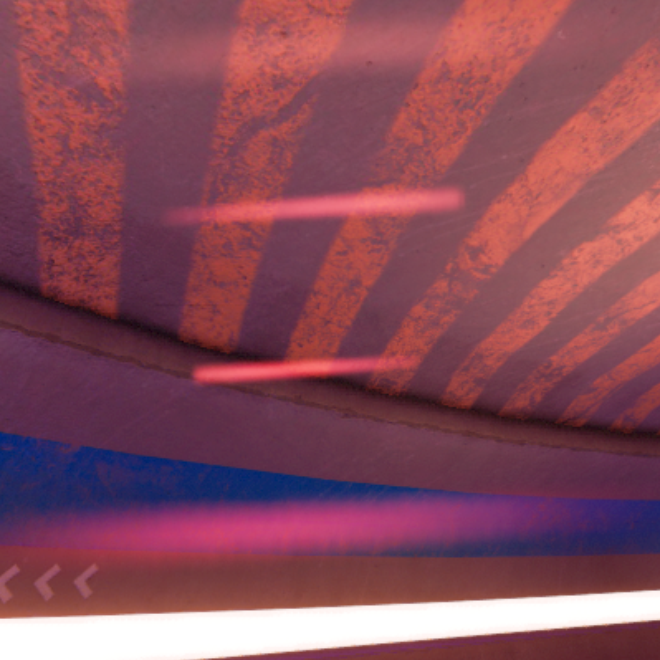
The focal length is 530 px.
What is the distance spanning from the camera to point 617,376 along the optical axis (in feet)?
35.5

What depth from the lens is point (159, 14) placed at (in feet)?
12.8

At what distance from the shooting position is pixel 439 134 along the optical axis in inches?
206

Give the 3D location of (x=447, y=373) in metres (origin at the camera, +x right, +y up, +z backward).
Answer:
(2.07, -0.74, -9.60)

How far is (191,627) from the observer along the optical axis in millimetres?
9102

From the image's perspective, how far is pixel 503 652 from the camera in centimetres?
1215

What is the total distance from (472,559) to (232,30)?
1169cm

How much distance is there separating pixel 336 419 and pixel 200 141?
17.1 feet

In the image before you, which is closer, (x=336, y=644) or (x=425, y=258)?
(x=425, y=258)

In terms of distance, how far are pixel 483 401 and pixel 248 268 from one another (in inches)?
236

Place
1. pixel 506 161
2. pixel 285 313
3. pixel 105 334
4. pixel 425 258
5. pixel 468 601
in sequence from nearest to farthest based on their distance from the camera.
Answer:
1. pixel 506 161
2. pixel 105 334
3. pixel 425 258
4. pixel 285 313
5. pixel 468 601

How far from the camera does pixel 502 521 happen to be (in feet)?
41.1

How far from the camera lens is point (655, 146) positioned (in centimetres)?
556

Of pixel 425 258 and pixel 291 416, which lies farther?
pixel 291 416

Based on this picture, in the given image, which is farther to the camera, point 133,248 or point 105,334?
point 105,334

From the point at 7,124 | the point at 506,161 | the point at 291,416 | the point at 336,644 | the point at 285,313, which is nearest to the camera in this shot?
the point at 7,124

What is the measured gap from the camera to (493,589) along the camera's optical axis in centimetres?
1238

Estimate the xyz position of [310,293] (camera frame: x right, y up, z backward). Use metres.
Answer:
(-0.29, 0.52, -7.21)

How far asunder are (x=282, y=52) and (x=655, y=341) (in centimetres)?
868

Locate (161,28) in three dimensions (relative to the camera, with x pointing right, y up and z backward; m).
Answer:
(-1.34, 2.39, -4.01)

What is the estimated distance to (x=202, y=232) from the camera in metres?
5.96

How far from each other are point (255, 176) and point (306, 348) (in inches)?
131

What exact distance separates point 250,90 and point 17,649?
26.5 ft
